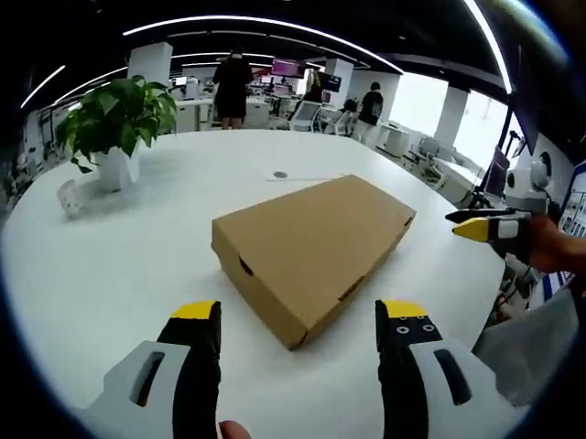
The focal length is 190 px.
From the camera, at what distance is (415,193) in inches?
24.83

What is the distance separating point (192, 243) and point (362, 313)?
281mm

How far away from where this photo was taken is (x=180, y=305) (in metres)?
0.195

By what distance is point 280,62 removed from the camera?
2.462m

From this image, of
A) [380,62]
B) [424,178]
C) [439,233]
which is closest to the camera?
[439,233]

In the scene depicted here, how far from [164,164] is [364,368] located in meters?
0.695

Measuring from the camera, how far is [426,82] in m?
3.546

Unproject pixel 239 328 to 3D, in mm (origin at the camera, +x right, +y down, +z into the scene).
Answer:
(-71, 130, 194)

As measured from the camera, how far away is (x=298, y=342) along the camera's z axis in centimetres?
15.0

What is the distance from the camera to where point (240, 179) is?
474 millimetres

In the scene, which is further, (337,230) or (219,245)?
(337,230)

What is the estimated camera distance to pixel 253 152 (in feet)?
2.133

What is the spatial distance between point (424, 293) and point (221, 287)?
1.086 ft

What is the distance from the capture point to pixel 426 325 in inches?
2.80

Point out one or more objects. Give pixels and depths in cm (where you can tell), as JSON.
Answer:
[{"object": "small cup", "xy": [70, 198]}, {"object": "closed brown cardboard shoe box", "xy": [316, 244], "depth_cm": 20.5}, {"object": "potted green plant", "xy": [113, 123]}, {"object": "round white table", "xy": [110, 265]}, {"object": "small dark disc", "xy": [281, 176], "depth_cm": 52.7}]

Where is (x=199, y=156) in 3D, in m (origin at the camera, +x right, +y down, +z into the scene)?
(-0.334, -0.204, 0.559)

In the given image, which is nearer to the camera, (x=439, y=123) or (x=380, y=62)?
(x=439, y=123)

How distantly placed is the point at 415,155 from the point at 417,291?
4.699 meters
